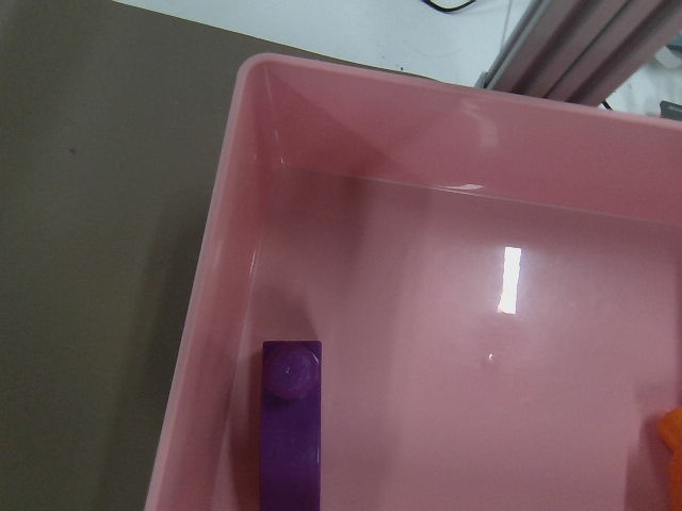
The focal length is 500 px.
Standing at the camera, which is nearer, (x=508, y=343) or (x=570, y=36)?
(x=570, y=36)

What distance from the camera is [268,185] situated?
31.1 centimetres

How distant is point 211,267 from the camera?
0.696ft

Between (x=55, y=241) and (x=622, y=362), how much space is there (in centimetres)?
36.2

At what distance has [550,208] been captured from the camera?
0.334 metres

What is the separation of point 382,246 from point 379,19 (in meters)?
0.285

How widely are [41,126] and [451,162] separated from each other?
0.266 metres

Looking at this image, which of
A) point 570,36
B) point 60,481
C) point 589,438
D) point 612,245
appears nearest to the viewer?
point 570,36

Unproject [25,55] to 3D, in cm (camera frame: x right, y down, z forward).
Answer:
(-21.6, -13.8, 33.6)

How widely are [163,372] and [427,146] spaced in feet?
0.667

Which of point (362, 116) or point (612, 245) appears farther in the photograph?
point (612, 245)

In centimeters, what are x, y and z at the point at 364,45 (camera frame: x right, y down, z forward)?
(2.3, -20.7, 48.0)

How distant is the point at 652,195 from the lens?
0.307m

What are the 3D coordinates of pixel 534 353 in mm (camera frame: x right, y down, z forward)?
(120, 60, 309)

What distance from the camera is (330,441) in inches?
11.32

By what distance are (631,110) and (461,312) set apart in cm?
32.5

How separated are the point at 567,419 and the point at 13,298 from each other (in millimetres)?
342

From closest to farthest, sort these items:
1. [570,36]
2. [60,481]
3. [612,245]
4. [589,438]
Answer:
1. [570,36]
2. [60,481]
3. [589,438]
4. [612,245]

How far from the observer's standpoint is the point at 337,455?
0.938 ft

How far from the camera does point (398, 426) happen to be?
11.51 inches

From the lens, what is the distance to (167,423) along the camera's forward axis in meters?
0.192

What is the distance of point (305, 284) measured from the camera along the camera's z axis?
1.013 ft
